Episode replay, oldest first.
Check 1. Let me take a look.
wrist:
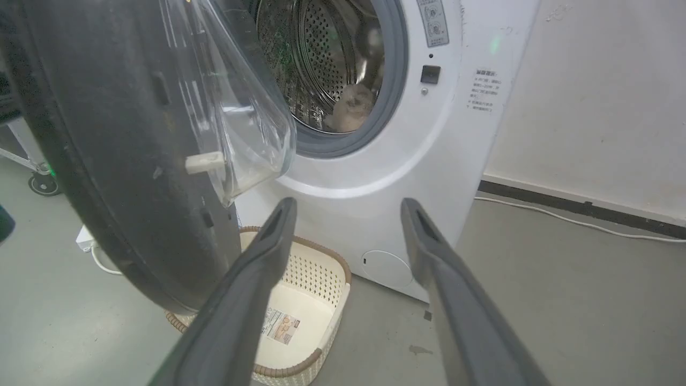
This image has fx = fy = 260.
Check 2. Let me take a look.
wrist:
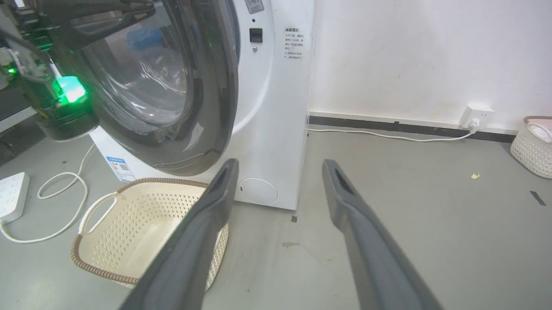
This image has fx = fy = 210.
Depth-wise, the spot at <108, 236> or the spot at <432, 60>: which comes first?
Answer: spot at <108, 236>
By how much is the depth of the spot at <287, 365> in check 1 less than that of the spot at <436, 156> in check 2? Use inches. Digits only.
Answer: 14.1
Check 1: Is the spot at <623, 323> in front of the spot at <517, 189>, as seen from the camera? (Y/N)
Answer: Y
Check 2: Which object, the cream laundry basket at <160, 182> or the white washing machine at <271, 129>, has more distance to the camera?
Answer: cream laundry basket
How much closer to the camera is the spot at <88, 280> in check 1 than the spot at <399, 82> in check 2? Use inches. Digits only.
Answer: 7.7
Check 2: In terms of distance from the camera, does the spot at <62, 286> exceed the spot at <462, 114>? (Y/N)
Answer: N
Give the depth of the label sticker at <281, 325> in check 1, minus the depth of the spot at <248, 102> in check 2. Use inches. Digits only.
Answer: 4.2
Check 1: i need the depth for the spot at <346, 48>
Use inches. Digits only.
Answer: 29.1
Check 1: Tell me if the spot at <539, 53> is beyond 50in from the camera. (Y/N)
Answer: N
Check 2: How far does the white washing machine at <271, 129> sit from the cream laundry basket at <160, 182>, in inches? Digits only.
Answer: 13.2
